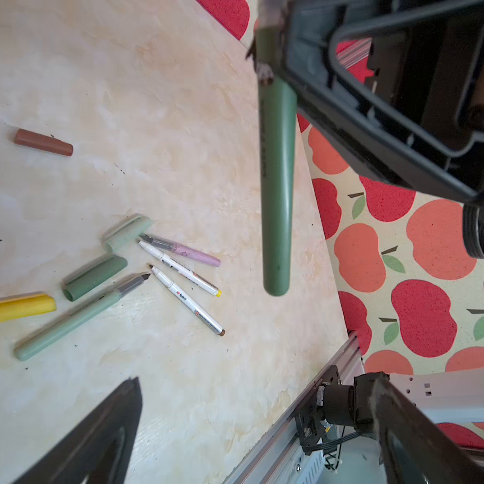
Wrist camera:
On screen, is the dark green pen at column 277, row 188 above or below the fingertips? The dark green pen at column 277, row 188 appears above the fingertips in the photo.
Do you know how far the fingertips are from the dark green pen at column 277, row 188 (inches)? The straight-line distance between the gripper tips and the dark green pen at column 277, row 188 is 2.6 in.
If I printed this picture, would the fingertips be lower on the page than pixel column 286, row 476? No.
